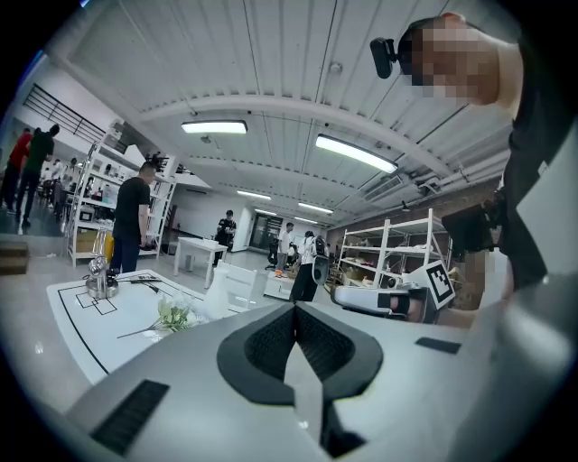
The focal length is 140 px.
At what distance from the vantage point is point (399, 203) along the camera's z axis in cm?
257.3

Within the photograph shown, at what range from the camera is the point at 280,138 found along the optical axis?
212.2cm

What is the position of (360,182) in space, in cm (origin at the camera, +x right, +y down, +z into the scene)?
(164.1, -120.2, 288.2)

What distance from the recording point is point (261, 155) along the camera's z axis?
2767 millimetres

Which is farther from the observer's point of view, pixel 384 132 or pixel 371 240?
pixel 371 240

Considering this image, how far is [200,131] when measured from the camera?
1609 mm

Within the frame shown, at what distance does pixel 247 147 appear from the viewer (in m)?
2.536

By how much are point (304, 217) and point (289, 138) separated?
9.225ft

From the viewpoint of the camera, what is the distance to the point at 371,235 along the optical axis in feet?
10.589

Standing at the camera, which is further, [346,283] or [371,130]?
[346,283]

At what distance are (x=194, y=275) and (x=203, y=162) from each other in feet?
9.952

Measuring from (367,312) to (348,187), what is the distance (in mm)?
3588

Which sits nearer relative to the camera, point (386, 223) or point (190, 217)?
point (386, 223)

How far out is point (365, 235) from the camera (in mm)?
3411

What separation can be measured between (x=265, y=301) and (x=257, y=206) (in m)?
3.270

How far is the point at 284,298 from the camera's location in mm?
2534

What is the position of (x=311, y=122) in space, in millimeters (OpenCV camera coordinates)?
(291, -1613, 1628)
